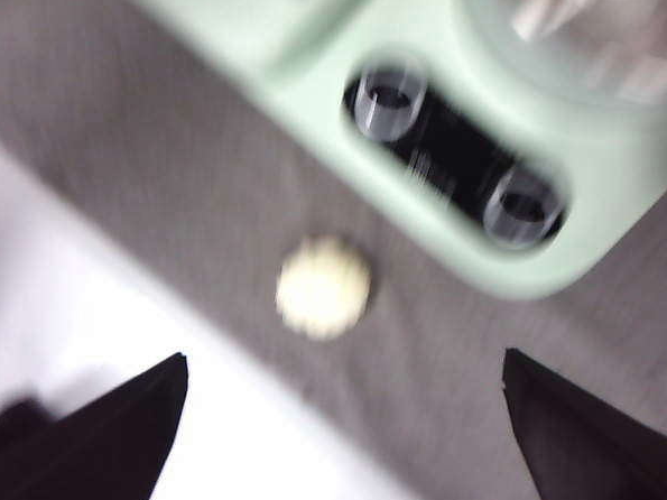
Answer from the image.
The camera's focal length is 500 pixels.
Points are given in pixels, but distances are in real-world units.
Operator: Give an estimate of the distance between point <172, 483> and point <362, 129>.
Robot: roughly 271 millimetres
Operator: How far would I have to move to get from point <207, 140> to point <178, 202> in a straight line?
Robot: roughly 44 millimetres
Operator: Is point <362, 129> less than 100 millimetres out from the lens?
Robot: nope
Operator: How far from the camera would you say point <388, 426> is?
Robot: roughly 330 millimetres
